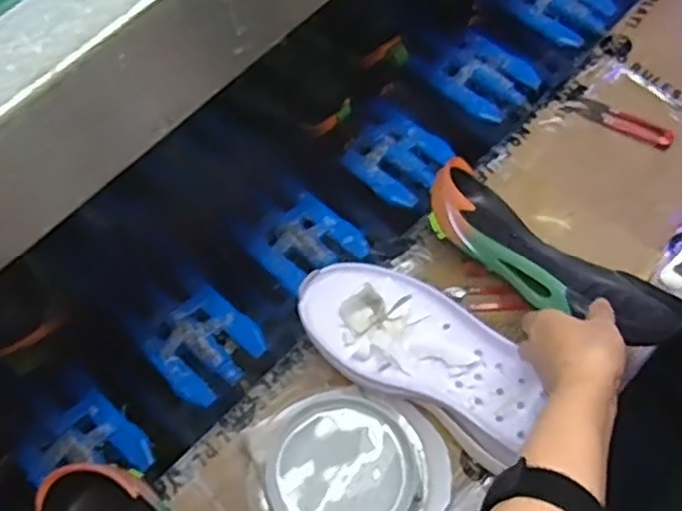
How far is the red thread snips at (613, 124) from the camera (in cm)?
71.4
